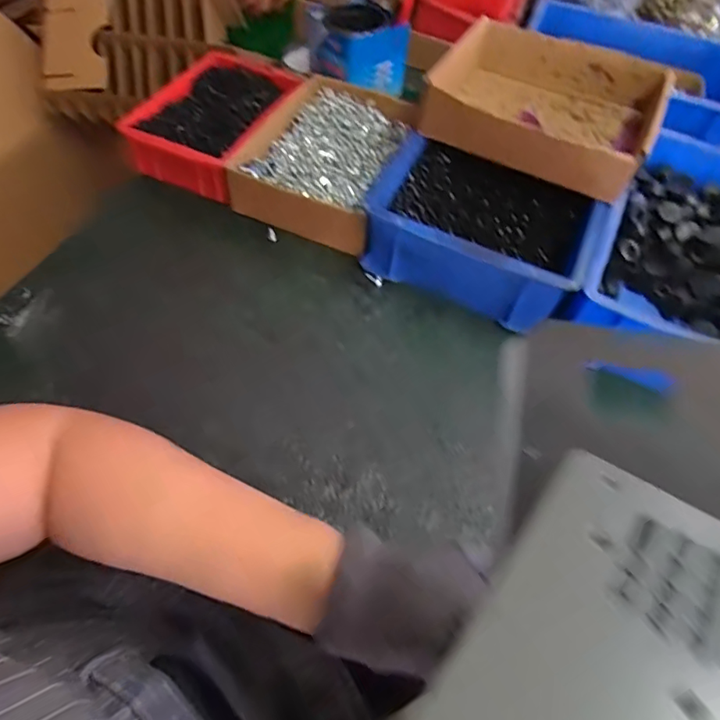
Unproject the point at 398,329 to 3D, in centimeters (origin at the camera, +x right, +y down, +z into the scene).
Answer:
(3.7, -2.9, 49.8)

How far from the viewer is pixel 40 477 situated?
0.280 metres

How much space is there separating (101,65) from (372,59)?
41.4cm

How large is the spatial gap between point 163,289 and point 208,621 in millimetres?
315

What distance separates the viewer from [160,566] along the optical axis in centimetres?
30.2

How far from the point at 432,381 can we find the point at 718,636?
34.2 cm

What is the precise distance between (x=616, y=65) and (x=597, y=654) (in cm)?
63.3

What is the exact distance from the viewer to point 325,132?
2.036 feet

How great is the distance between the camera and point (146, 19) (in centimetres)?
81.5

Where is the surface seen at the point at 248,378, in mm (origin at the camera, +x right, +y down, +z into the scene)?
(-96, 16, 451)

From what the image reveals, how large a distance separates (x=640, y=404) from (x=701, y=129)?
61.8cm

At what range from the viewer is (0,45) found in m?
0.749

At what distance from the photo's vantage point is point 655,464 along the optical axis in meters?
0.210

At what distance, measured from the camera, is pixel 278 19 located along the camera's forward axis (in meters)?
0.858

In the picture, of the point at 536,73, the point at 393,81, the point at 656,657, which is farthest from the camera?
the point at 393,81

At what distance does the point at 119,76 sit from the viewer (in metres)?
0.776

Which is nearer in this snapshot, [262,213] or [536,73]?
[262,213]

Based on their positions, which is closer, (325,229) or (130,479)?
(130,479)

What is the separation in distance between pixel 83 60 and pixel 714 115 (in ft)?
2.800

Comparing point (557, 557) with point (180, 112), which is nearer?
point (557, 557)

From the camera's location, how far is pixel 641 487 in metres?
0.174

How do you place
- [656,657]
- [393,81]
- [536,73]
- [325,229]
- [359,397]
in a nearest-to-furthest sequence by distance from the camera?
[656,657]
[359,397]
[325,229]
[536,73]
[393,81]

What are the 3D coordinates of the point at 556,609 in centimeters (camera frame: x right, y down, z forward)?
(5.4, 6.8, 14.3)
